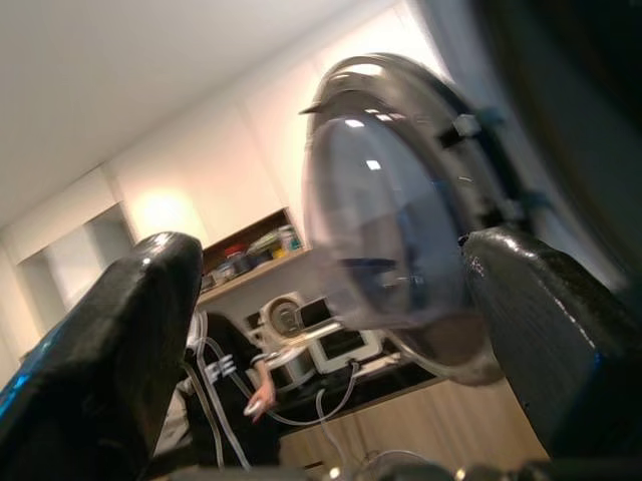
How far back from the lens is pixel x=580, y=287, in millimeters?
67 mm.
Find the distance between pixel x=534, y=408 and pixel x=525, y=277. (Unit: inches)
1.0 in.
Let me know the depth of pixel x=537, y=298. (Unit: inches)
2.8 in.
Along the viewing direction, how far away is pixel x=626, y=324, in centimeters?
6.1 cm.
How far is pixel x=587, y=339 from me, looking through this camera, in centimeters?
6.1 cm.
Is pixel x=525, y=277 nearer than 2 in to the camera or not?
No.
